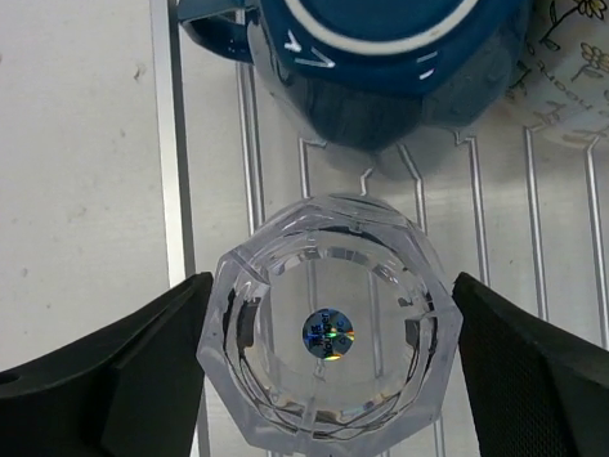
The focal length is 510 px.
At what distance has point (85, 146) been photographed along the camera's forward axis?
291mm

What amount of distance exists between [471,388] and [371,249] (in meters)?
0.044

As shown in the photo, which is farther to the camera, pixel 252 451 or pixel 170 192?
pixel 252 451

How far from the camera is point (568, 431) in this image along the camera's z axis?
7.6cm

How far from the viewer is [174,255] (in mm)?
176

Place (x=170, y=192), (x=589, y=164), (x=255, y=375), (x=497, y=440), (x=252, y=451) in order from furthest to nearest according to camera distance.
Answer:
(x=252, y=451) > (x=589, y=164) > (x=170, y=192) > (x=255, y=375) > (x=497, y=440)

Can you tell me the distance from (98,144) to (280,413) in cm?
21.5

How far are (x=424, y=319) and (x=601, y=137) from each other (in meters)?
0.103

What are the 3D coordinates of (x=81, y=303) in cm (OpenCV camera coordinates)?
(-12.5, 4.2, 29.2)

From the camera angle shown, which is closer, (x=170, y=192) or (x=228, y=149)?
(x=170, y=192)

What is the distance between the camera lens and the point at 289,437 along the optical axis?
0.127m

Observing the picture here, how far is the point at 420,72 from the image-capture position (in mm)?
104

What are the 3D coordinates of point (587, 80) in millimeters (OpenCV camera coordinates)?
(78, -41, 133)

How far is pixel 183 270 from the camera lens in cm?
17.5

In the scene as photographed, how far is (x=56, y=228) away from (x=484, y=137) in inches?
9.46

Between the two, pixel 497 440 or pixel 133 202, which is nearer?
pixel 497 440

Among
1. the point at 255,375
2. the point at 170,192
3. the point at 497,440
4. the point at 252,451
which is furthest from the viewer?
the point at 252,451

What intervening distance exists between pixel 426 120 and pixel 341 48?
0.095ft

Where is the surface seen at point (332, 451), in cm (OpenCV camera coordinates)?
(0.7, 5.5, 12.5)

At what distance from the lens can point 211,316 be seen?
0.429ft

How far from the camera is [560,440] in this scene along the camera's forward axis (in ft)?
0.258

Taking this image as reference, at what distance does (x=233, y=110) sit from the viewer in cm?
27.5

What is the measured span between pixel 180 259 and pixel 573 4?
13.7cm
